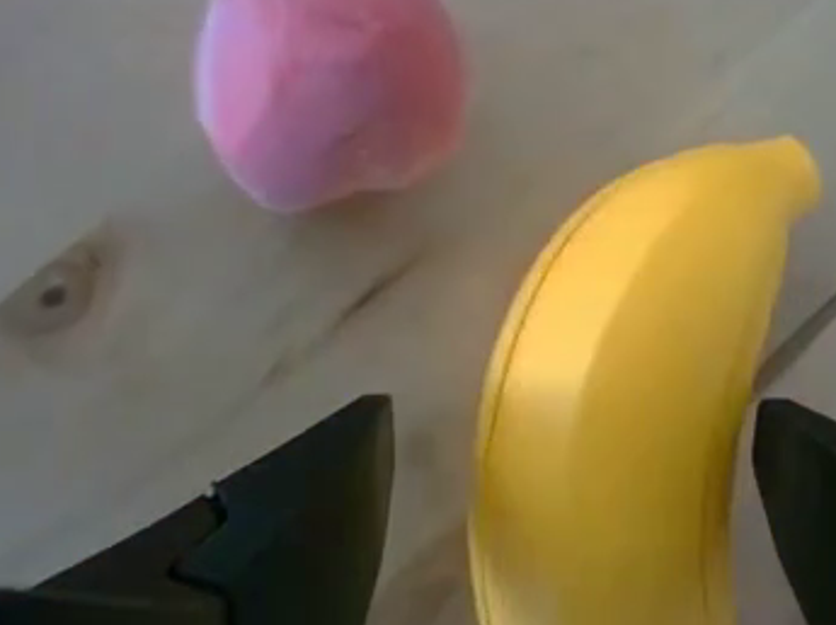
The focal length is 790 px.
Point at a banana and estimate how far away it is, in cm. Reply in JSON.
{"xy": [636, 325], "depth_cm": 9.7}
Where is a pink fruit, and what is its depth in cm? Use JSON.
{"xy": [330, 54], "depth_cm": 8.8}
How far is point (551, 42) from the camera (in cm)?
12.0
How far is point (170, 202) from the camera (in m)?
0.106
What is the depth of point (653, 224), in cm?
9.9
